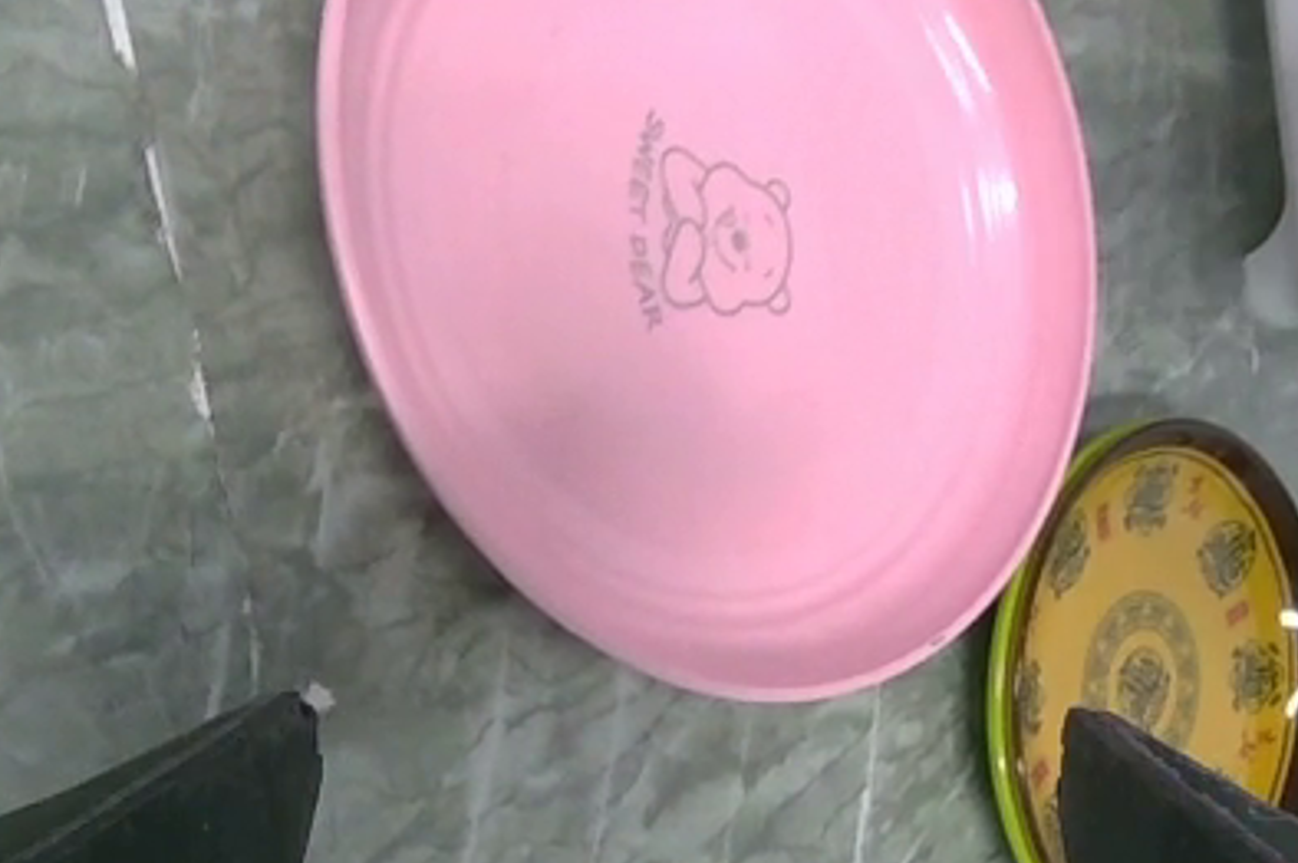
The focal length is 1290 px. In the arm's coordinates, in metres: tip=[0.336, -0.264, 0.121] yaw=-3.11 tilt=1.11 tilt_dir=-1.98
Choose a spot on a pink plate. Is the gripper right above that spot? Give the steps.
Pink plate: pixel (709, 199)
Going straight down, the gripper lands at: (327, 701)
Gap right in the picture ≈ 0.076 m
Gap up in the picture ≈ 0.107 m
Picture right, in the arm's axes = (cos(yaw), sin(yaw)) = (cos(-3.11), sin(-3.11)) = (-1.000, -0.032)
Picture up, in the arm's axes = (-sin(yaw), cos(yaw)) = (0.032, -1.000)
Move = gap right × picture right + gap up × picture up = 0.076 × (-1.000, -0.032) + 0.107 × (0.032, -1.000) = (-0.073, -0.109) m
New position = tip + move = (0.336, -0.264) + (-0.073, -0.109) = (0.263, -0.373) m
Length of the move = √((-0.073)² + (-0.109)²) = 0.131 m
Lined up (within 0.02 m)? 0.131 ≥ 0.02, so no
